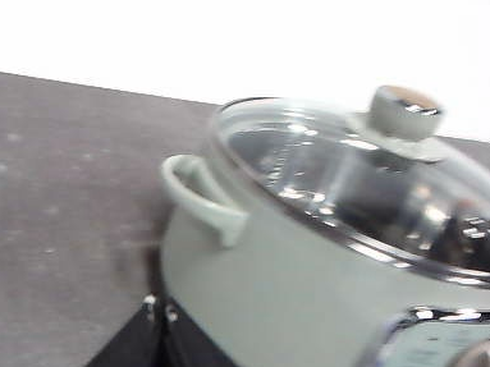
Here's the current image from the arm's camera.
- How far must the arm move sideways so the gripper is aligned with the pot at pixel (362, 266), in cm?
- 10.5 centimetres right.
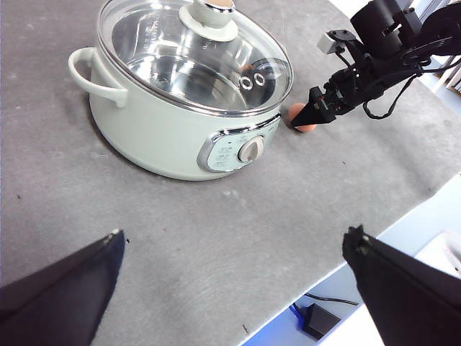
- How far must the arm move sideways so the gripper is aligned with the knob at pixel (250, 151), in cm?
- 1.8 centimetres right.
